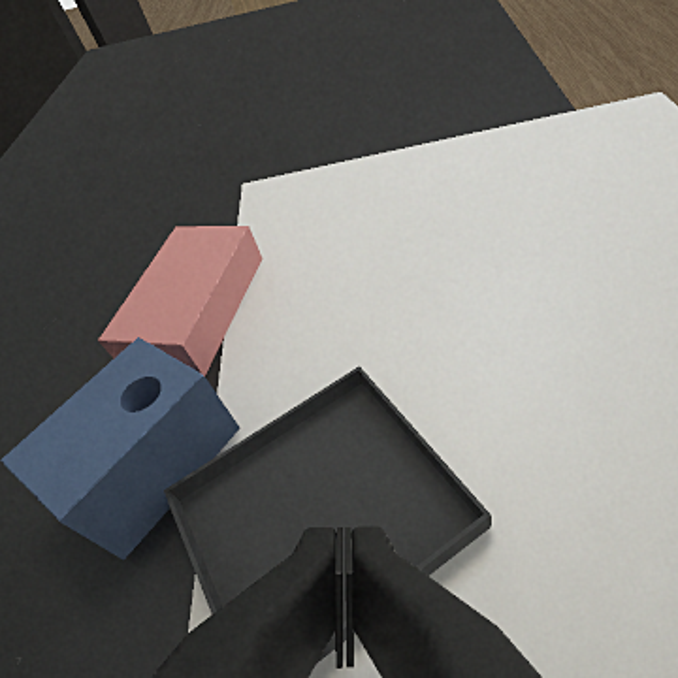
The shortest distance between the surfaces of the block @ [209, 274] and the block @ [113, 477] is 0.009 meters.
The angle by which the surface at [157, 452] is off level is 90 degrees.
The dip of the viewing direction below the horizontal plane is 48 degrees.
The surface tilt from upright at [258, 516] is 90 degrees.
